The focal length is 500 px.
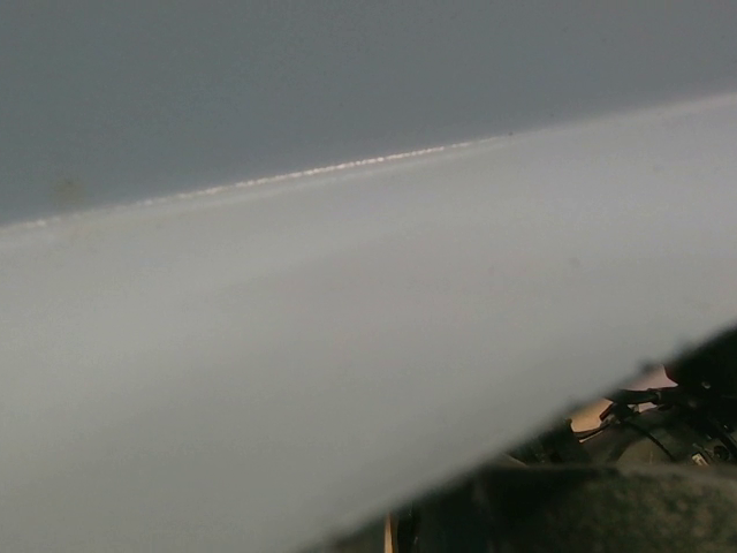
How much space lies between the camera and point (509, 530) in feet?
0.102

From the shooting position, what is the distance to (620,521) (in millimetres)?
31

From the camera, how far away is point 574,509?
0.104 ft

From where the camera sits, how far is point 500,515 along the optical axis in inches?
1.21

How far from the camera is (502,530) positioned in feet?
0.103

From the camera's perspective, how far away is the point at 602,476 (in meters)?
0.033

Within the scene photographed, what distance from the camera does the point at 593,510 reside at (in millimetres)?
31

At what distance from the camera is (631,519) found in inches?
1.23
